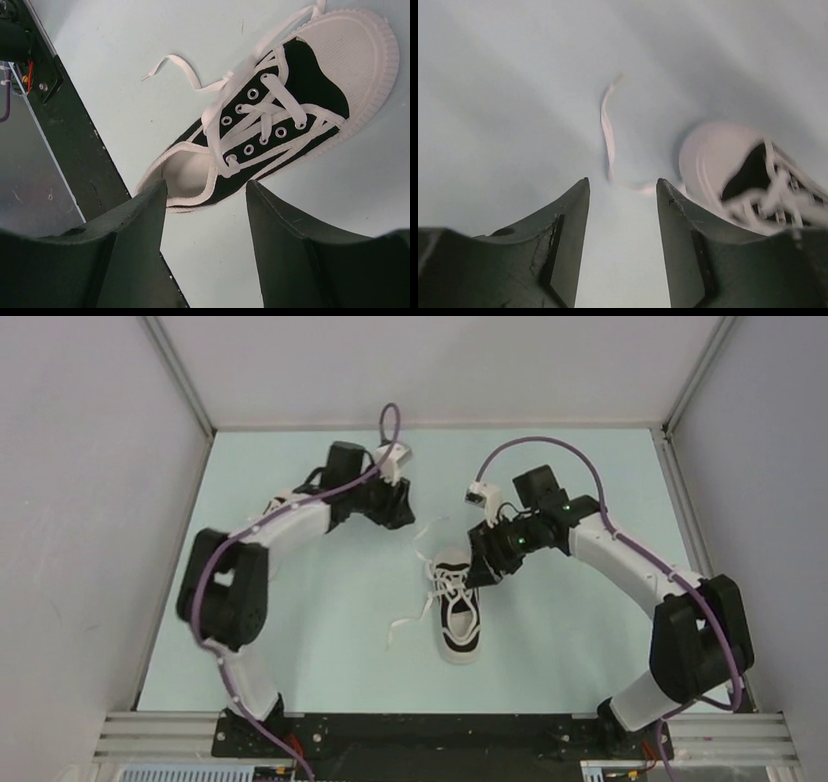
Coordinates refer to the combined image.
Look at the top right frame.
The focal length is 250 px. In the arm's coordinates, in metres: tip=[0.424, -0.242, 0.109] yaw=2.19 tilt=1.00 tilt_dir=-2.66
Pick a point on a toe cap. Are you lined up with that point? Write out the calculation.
Toe cap: pixel (716, 160)
Where the gripper would land if it went straight down: (603, 184)
Offset right in the image ≈ 0.098 m
Offset up in the image ≈ 0.021 m
Image right, in the arm's axes = (cos(yaw), sin(yaw)) = (cos(2.19), sin(2.19)) = (-0.580, 0.814)
Image up, in the arm's axes = (-sin(yaw), cos(yaw)) = (-0.814, -0.580)
Move = offset right · image right + offset up · image up = 0.098 · (-0.580, 0.814) + 0.021 · (-0.814, -0.580) = (-0.074, 0.068) m
New position = tip + move = (0.424, -0.242) + (-0.074, 0.068) = (0.350, -0.174) m
Length of the move = √((-0.074)² + 0.068²) = 0.100 m
Lined up (within 0.02 m)? 0.100 ≥ 0.02, so no
